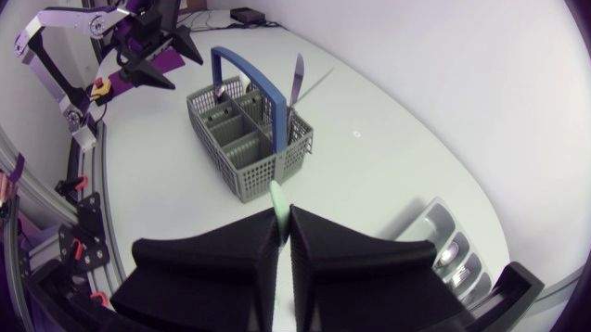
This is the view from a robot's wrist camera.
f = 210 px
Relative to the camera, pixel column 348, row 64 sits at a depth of 0.757 meters.
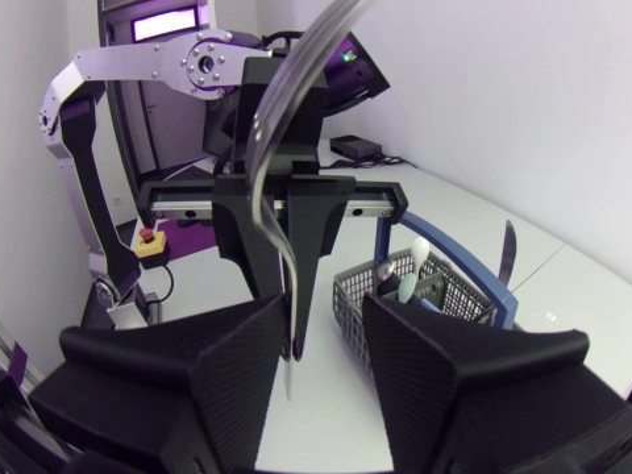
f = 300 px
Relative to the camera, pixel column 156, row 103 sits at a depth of 3.601 meters.
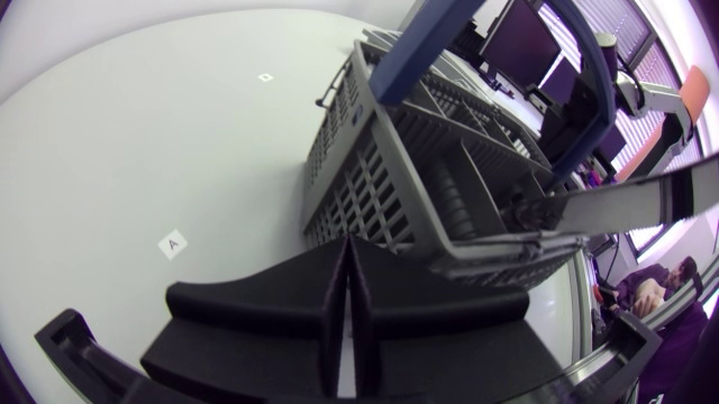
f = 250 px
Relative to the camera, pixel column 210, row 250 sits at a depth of 0.145 meters.
